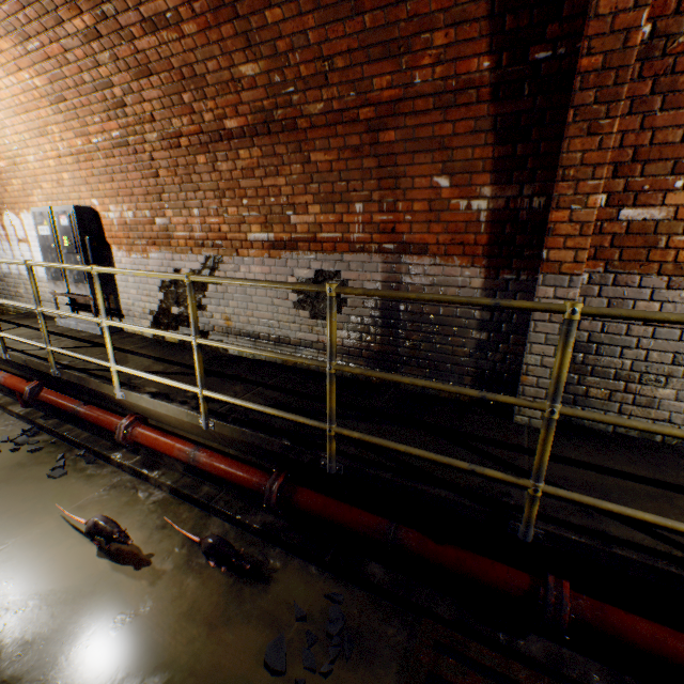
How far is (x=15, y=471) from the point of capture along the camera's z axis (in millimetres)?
3771

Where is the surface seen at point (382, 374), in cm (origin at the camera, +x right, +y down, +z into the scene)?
(24, 20, 207)

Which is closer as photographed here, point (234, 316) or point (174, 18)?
point (174, 18)

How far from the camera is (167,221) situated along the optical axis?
177 inches

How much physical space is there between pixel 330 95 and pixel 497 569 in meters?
3.75

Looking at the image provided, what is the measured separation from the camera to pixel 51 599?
8.07ft

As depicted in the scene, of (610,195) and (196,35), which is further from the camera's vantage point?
(196,35)

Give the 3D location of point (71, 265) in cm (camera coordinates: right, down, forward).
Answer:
(-264, -74, 333)

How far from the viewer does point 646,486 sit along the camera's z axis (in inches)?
87.4

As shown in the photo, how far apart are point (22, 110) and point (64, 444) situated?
4.38 metres

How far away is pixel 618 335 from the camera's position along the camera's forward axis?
2646 millimetres

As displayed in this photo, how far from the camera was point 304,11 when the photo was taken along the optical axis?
8.32 ft

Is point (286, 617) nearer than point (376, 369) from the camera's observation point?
Yes

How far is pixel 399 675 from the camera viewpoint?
2.05m

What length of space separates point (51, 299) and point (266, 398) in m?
5.84

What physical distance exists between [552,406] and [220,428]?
2475 mm

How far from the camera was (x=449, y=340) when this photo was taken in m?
3.25

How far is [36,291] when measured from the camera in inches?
149

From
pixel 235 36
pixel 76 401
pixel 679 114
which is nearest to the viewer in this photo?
pixel 679 114

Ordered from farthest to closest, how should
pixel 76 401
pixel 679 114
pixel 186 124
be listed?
pixel 76 401
pixel 186 124
pixel 679 114

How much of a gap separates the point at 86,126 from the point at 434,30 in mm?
4324

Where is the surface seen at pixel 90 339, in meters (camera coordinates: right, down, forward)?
(-3.83, -0.04, 5.20)

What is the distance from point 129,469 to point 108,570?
122cm
